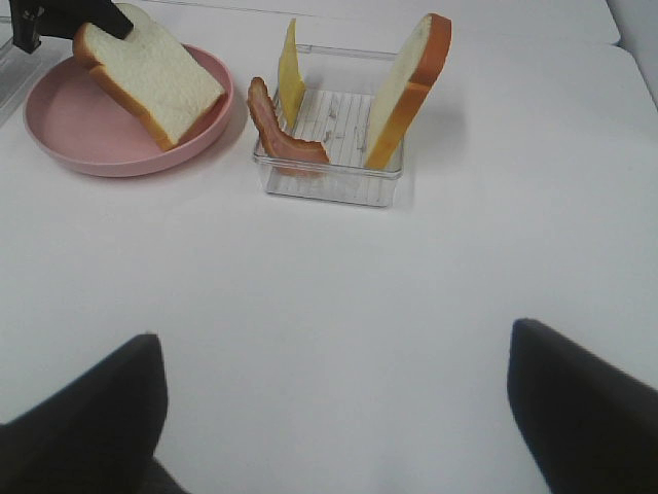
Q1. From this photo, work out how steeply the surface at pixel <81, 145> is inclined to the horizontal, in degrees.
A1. 1

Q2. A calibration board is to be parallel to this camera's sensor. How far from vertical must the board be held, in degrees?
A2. 52

